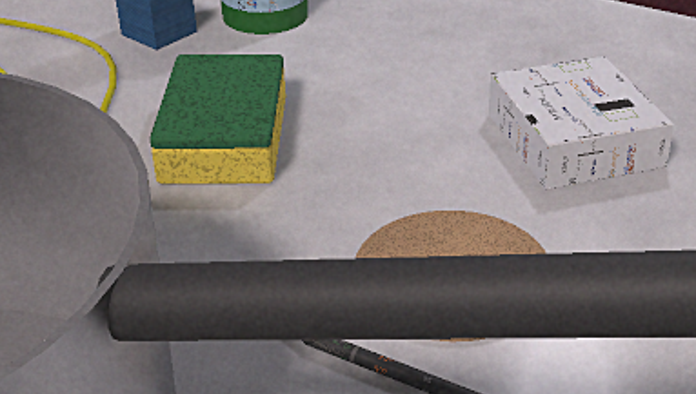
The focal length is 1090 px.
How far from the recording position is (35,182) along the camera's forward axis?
428mm

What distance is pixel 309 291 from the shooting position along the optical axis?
28.8cm

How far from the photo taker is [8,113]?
414 mm

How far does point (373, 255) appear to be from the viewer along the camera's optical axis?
0.494m

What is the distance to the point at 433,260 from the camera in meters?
0.284

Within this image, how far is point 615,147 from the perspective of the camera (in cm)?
53.7

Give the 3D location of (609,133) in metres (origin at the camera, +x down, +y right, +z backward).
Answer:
(-0.032, 0.130, -0.532)

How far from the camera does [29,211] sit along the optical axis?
0.438m

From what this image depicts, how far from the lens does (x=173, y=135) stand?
1.767 ft

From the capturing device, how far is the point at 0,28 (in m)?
0.702

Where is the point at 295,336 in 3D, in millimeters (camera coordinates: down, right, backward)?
(38, -14, -295)
